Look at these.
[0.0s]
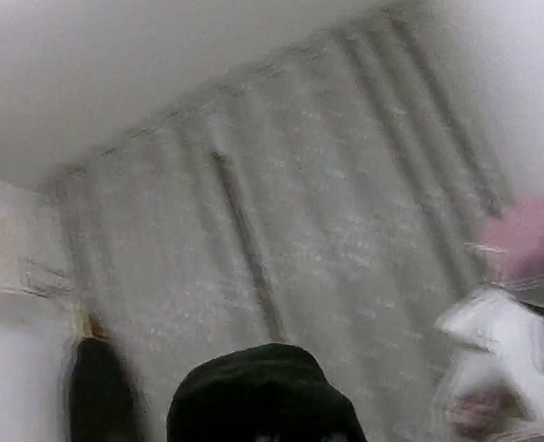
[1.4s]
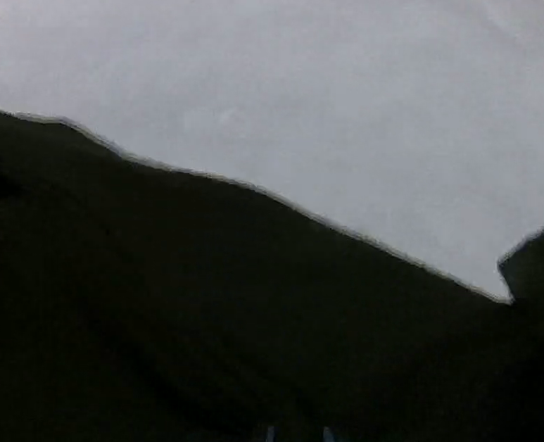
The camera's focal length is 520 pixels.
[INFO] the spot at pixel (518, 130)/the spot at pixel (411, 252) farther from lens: the spot at pixel (518, 130)
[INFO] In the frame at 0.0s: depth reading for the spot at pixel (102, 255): 3.18 m
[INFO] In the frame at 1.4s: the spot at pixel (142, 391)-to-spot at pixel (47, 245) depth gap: 0.03 m
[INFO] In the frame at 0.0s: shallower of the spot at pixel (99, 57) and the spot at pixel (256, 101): the spot at pixel (99, 57)
